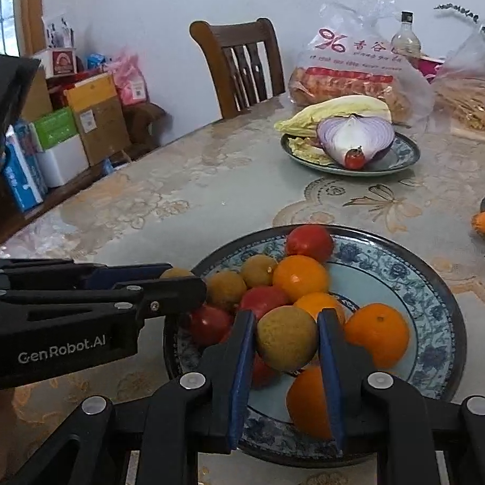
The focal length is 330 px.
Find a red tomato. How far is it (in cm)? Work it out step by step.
Pixel: (313, 240)
Edge pixels: (288, 236), (333, 246)
Size in pixels = sqrt((333 - 288)^2 + (246 - 236)^2) = 46 px
Real size ≈ 3.2 cm
Depth = focal length * real size / size in pixels = 330 * 3.2 / 46 = 23.0 cm
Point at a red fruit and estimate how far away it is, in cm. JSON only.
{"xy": [209, 322], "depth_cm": 16.7}
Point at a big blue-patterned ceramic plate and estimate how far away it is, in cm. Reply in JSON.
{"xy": [369, 270], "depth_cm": 22.7}
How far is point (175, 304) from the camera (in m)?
0.150
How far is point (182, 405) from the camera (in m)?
0.067
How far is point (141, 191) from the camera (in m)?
0.343
